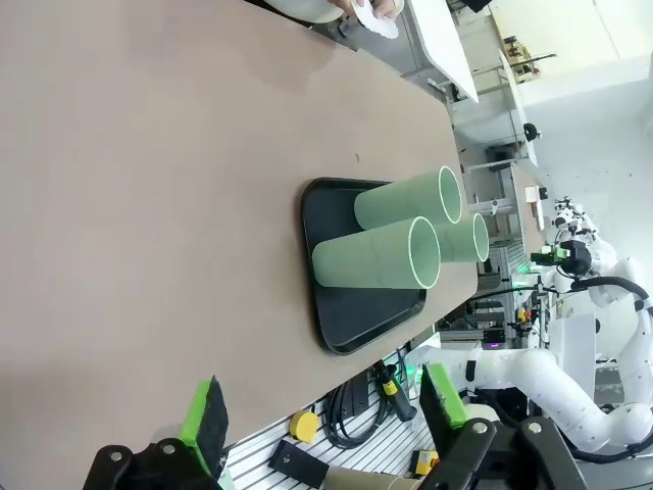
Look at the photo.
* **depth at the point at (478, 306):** 114.3 in.
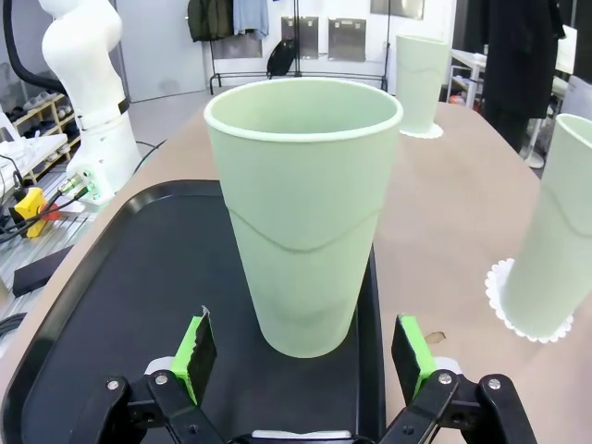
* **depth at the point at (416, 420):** 2.9 in.
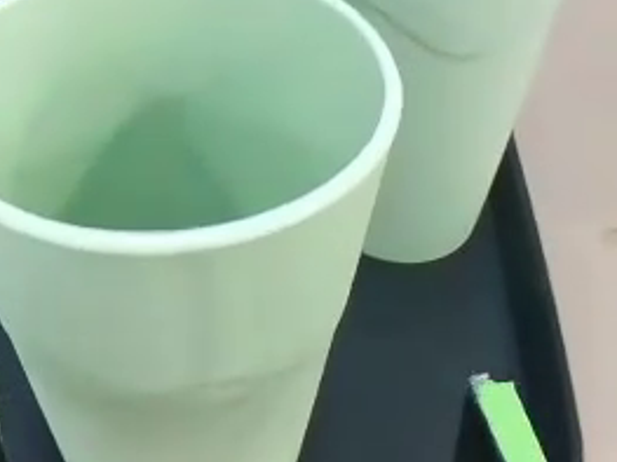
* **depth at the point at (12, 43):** 6.5 in.
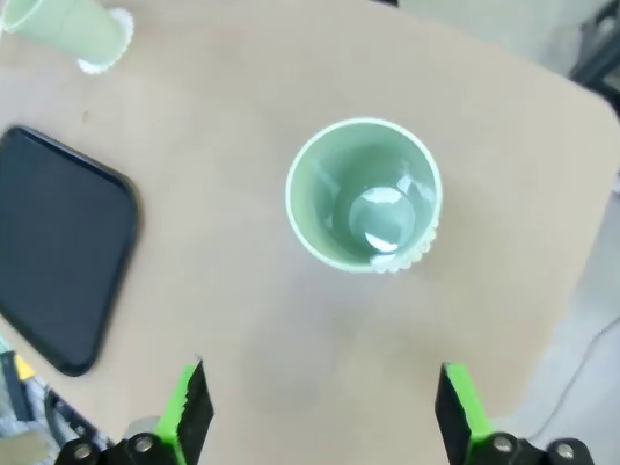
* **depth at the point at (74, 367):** 17.8 in.
